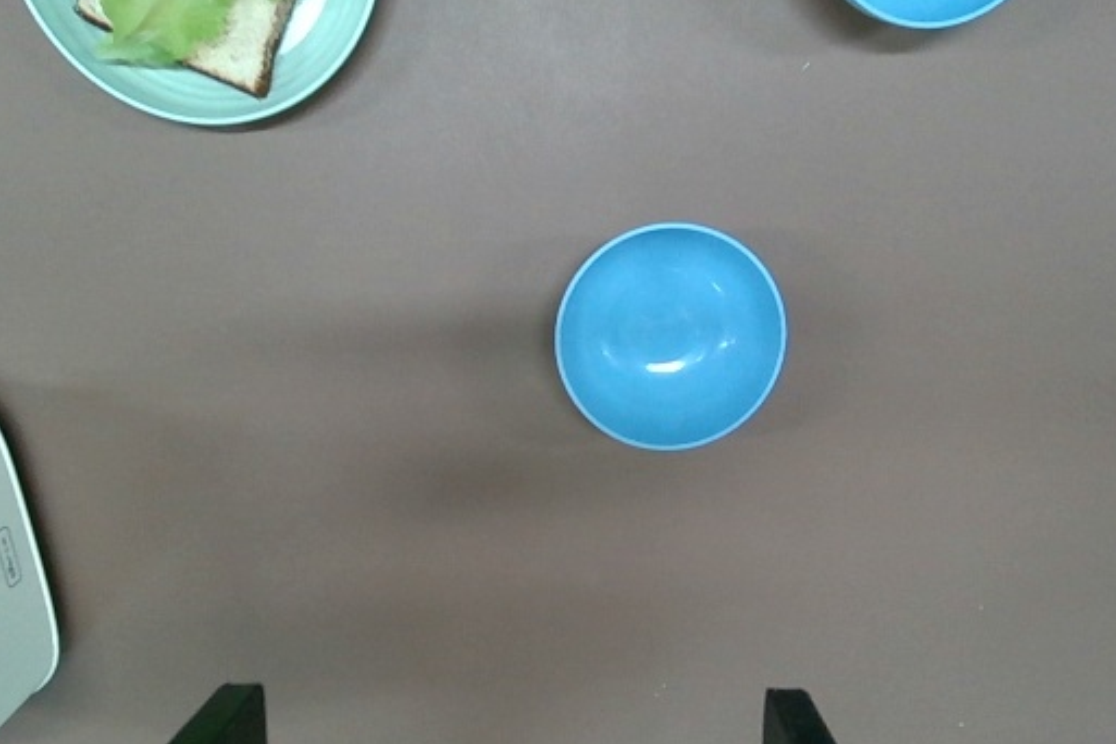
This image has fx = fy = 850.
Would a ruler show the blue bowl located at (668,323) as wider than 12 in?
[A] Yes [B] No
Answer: B
